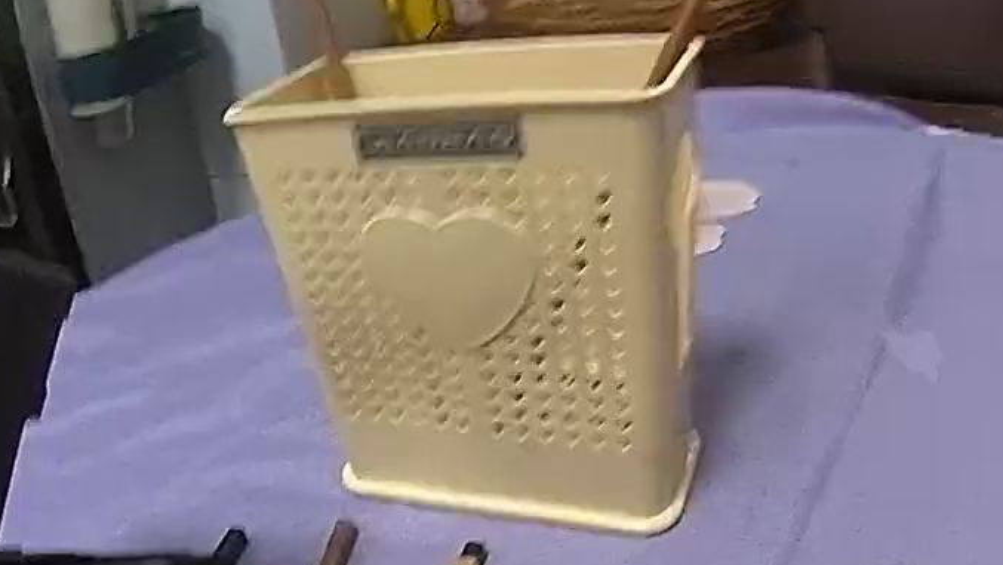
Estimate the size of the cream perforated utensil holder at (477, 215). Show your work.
True size ≈ 16.8 cm
Edge pixels: (460, 509), (464, 43)
Size in the image = √((464 − 460)² + (509 − 43)²) = 466 px
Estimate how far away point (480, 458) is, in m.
0.321
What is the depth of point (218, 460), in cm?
38.7
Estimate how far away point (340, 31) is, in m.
1.108
